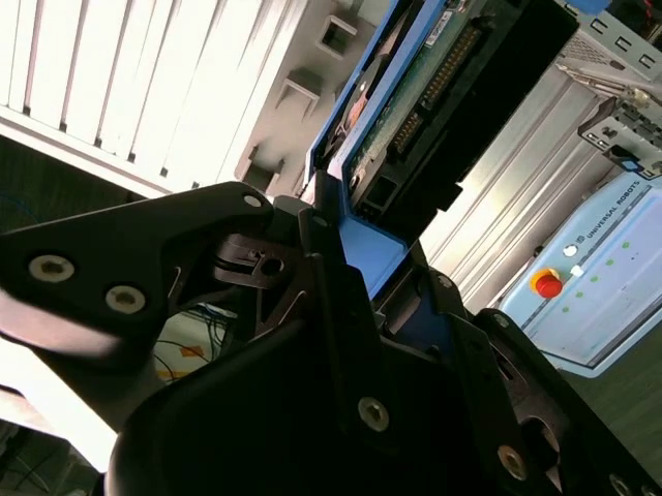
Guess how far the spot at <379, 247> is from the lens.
12.9 cm
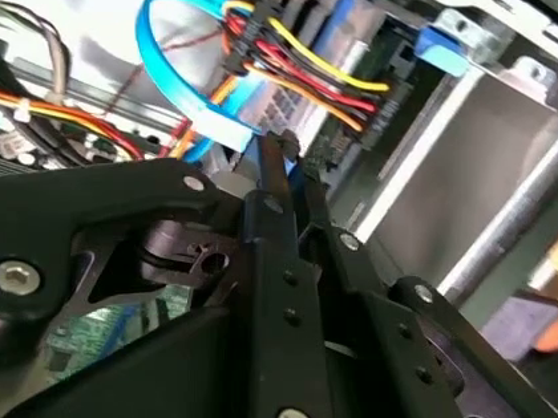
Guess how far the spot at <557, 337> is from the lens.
55.0 cm
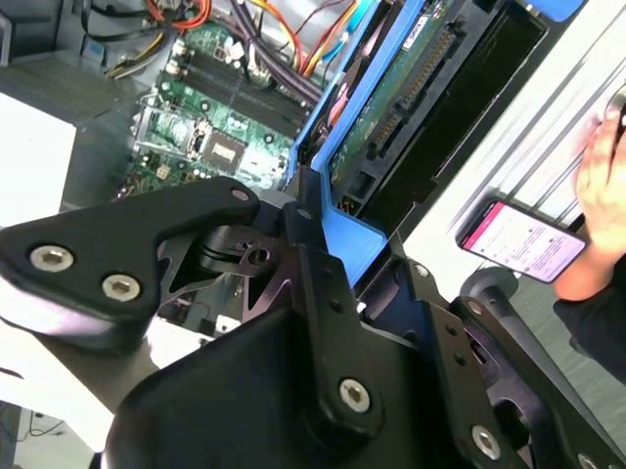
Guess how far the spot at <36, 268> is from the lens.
6.2 cm
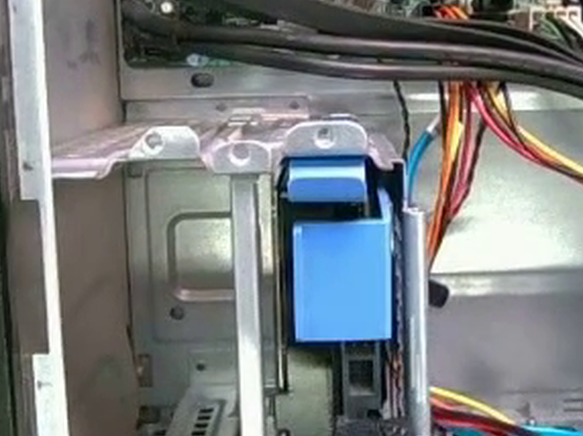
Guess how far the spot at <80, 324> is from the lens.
26.4 cm
